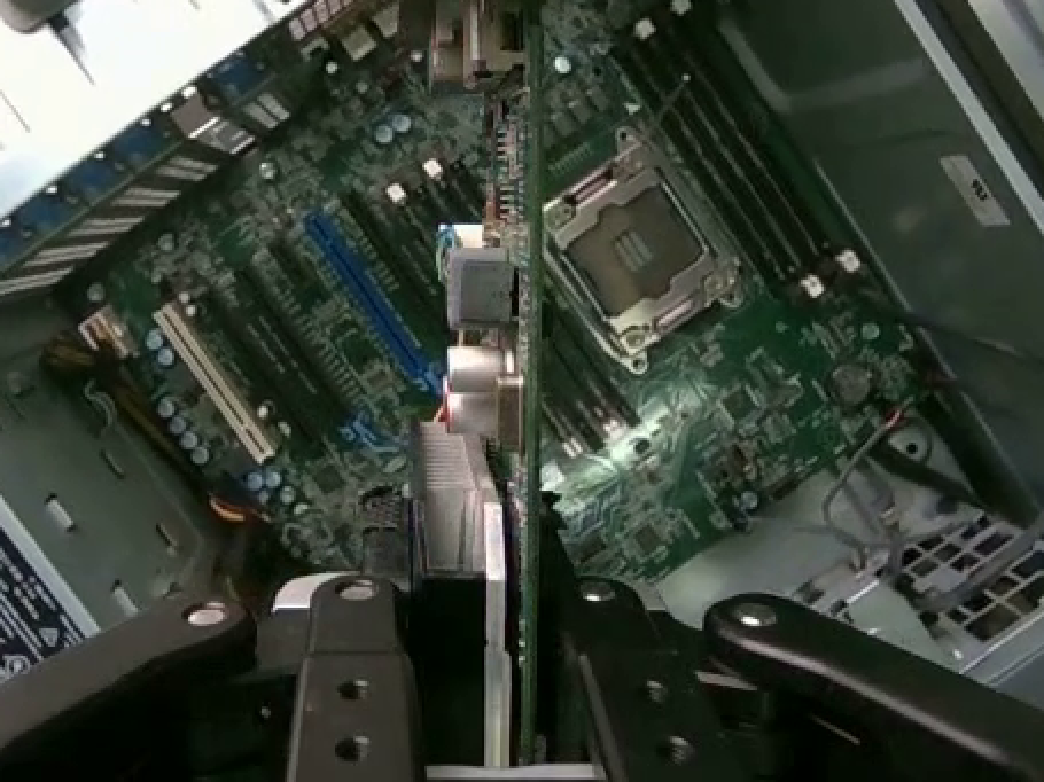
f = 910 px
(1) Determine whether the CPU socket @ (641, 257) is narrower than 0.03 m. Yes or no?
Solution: No
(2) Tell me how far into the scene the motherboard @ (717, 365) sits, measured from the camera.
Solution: Around 0.436 m
